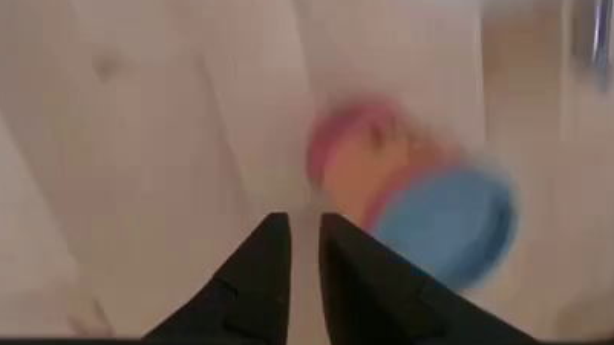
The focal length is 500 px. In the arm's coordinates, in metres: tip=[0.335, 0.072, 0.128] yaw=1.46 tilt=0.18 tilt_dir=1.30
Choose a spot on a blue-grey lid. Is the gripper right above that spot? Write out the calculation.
Blue-grey lid: at (444, 224)
Spot straight below the gripper: (236, 77)
Error right in the image ≈ 0.076 m
Error up in the image ≈ -0.046 m
Image right, in the arm's axes = (cos(yaw), sin(yaw)) = (cos(1.46), sin(1.46)) = (0.111, 0.994)
Image up, in the arm's axes = (-sin(yaw), cos(yaw)) = (-0.994, 0.111)
Move = error right * image right + error up * image up = 0.076 * (0.111, 0.994) + (-0.046) * (-0.994, 0.111) = (0.054, 0.070) m
New position = tip + move = (0.335, 0.072) + (0.054, 0.070) = (0.389, 0.142) m
Length of the move = sqrt(0.054^2 + 0.070^2) = 0.088 m
Lined up (within 0.02 m)? 0.088 >= 0.02, so no
